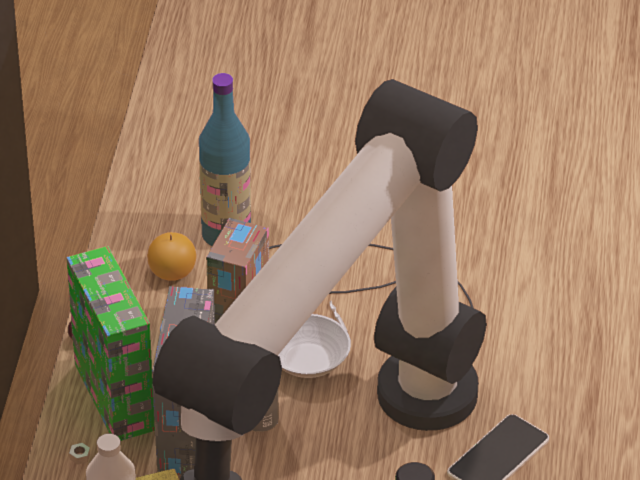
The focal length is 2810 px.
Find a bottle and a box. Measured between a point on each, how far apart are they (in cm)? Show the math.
Bottle: pixel (223, 164), depth ≈ 413.1 cm
Box: pixel (111, 343), depth ≈ 382.1 cm
Difference across the image ≈ 28.9 cm
Depth difference = 413.1 − 382.1 = 31.0 cm
Total distance = √(difference across the image² + depth difference²) = √(28.9² + 31.0²) = 42.4 cm
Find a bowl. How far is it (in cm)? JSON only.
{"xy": [316, 348], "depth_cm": 408.7}
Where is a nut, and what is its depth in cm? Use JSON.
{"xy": [81, 457], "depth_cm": 391.6}
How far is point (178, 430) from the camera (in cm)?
384.8
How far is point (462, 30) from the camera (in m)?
4.64
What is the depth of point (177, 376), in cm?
343.6
